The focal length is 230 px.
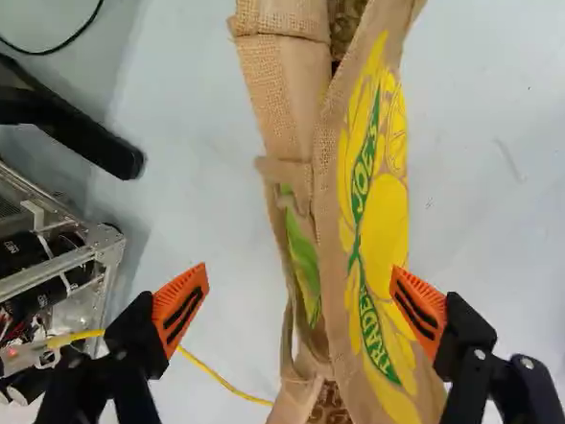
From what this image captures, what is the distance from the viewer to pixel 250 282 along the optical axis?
497 millimetres

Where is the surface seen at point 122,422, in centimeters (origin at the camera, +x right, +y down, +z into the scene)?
(-5.8, 7.6, 8.0)

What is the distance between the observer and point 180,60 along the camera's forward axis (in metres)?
0.420

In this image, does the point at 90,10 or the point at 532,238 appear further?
the point at 90,10

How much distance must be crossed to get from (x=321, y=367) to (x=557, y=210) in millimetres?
454

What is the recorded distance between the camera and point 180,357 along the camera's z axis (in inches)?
23.95

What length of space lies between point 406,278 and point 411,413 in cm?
14.1

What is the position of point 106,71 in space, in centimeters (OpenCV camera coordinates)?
(-32.9, -26.4, 46.0)

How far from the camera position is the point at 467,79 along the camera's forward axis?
1.056 feet

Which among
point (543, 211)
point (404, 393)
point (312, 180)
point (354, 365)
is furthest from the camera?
point (543, 211)

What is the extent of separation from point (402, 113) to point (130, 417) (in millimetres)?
364

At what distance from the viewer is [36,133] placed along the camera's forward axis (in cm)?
53.7

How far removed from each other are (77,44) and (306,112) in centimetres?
58.2

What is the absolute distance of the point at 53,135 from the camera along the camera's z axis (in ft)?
1.529

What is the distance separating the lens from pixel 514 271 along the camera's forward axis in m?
0.360

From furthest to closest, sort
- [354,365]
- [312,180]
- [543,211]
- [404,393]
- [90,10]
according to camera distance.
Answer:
[90,10] → [543,211] → [404,393] → [354,365] → [312,180]

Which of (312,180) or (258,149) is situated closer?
(312,180)

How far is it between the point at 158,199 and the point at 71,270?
0.650 ft

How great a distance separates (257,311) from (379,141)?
16.99 inches

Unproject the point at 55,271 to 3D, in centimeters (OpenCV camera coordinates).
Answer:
(-34.0, 9.0, 35.6)

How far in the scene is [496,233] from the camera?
35.5 cm

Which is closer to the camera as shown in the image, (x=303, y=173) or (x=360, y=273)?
(x=303, y=173)

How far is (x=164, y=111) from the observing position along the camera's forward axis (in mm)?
450
